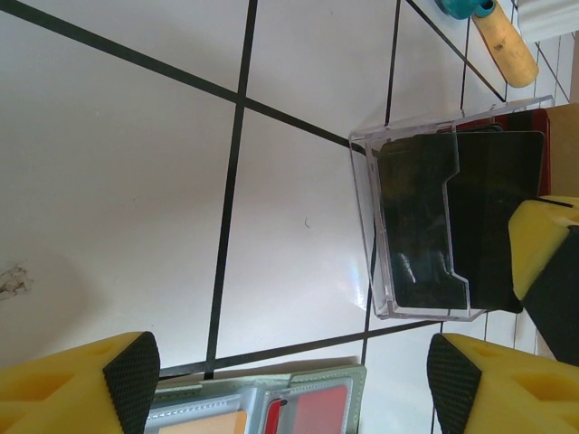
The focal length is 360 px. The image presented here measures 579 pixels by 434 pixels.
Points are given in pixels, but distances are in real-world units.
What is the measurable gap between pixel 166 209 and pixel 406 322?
6.95 inches

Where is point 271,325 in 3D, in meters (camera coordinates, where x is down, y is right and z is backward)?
(0.045, -0.007, -0.151)

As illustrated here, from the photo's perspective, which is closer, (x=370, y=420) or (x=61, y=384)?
(x=61, y=384)

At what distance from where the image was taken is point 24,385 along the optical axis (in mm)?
68

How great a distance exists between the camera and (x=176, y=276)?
0.121 meters

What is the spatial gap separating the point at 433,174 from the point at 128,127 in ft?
0.440

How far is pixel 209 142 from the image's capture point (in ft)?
0.419

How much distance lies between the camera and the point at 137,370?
0.273 ft

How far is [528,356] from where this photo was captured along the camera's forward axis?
2.96 inches

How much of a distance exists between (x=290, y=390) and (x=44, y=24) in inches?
5.98

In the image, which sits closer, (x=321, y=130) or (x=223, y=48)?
(x=223, y=48)

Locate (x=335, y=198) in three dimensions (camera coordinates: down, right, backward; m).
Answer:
(-0.010, 0.023, -0.176)

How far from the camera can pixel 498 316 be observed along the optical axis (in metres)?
0.358

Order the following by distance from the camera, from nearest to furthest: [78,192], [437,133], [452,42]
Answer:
[78,192] → [437,133] → [452,42]

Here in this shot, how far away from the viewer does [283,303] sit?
15.6 cm

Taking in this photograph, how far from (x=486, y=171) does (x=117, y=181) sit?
155mm

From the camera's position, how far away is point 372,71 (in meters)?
0.192

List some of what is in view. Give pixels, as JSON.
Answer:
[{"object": "clear stand", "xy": [412, 226]}]
